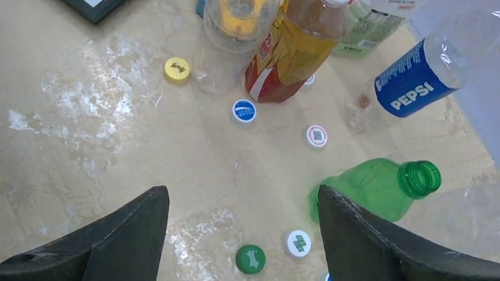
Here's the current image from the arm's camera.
Operator: Suppose the white cap at (296, 240) and the green bottle at (383, 186) swapped spots. In the image, which side of the white cap at (296, 240) would the green bottle at (383, 186) then be on: right or left? Answer in JSON.
Robot: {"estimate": "left"}
Operator: Is the horizontal gap from the green bottle at (383, 186) to the left edge bigger than half the image width? Answer in JSON.
Robot: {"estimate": "yes"}
Operator: To slide the white cap at (296, 240) away from the yellow cap at (177, 67), which way should I push it, right or left, from the camera's view? Answer in JSON.
Robot: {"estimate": "right"}
